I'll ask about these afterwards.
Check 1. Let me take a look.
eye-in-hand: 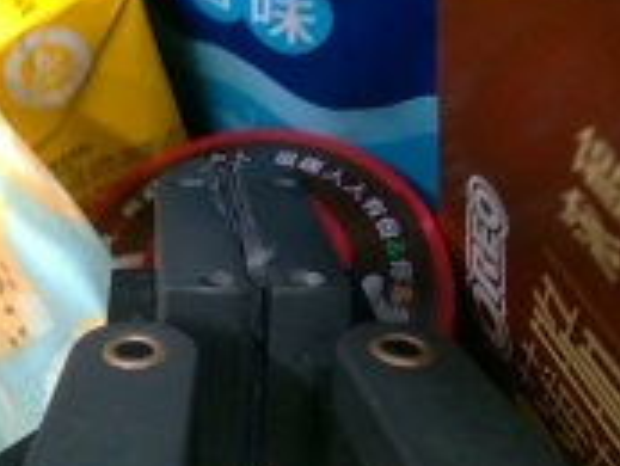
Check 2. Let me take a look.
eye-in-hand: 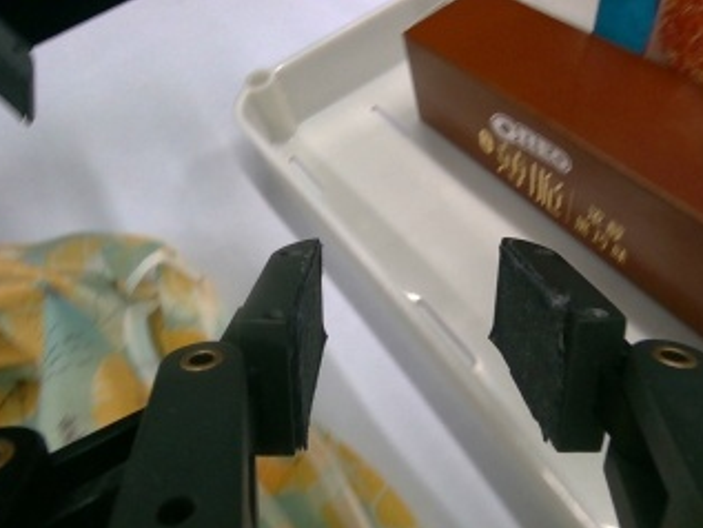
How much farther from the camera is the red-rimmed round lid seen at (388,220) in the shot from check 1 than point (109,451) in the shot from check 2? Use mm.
59mm
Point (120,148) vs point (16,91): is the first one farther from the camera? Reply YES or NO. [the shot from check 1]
YES
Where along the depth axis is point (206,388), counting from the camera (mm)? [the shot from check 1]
79mm
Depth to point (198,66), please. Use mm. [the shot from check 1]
140mm
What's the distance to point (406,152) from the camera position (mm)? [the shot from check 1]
130mm
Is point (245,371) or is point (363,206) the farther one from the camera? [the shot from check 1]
point (363,206)
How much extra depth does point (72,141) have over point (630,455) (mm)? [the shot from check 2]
261mm
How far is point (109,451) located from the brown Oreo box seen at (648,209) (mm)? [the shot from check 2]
158mm
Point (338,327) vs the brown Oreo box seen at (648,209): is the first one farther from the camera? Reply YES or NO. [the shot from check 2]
YES
